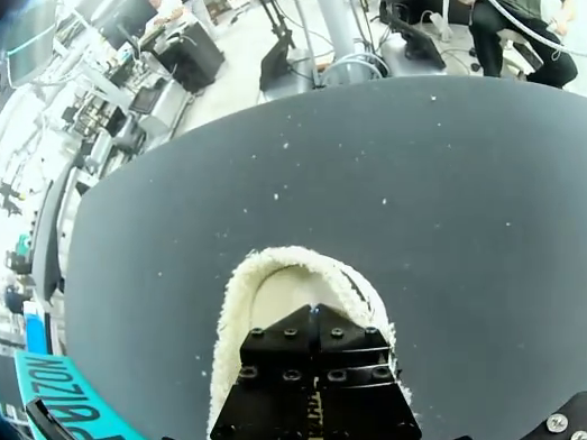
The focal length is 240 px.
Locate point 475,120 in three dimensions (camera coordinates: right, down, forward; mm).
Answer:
(133, -76, 126)

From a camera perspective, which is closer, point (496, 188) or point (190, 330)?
point (496, 188)

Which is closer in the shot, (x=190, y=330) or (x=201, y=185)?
(x=190, y=330)

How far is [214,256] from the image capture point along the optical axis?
0.170 m

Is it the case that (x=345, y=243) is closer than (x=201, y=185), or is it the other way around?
(x=345, y=243)

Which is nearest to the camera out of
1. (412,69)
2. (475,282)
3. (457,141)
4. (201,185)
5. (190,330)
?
(475,282)

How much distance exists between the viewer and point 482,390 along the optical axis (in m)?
0.075

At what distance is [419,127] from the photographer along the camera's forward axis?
142mm

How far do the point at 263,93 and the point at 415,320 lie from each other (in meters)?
0.979

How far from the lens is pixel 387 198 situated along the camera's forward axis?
0.136 metres

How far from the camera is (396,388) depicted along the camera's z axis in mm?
56

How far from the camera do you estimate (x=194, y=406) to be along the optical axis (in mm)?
136

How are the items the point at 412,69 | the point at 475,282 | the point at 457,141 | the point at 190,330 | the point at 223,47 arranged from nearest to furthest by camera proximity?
the point at 475,282 → the point at 457,141 → the point at 190,330 → the point at 412,69 → the point at 223,47

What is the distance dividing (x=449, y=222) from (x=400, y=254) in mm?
36

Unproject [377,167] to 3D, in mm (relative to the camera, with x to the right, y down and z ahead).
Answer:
(54, -34, 144)

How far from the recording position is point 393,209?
0.433 feet

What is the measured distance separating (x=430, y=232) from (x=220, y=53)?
97.36 inches

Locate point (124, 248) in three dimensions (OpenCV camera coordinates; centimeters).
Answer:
(-20.4, 3.2, 23.0)

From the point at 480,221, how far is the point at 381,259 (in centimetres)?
6.7

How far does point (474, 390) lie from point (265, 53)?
86.84 inches

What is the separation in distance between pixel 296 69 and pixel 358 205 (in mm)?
976

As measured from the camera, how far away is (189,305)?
166mm

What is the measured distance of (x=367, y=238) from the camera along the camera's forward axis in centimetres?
13.3
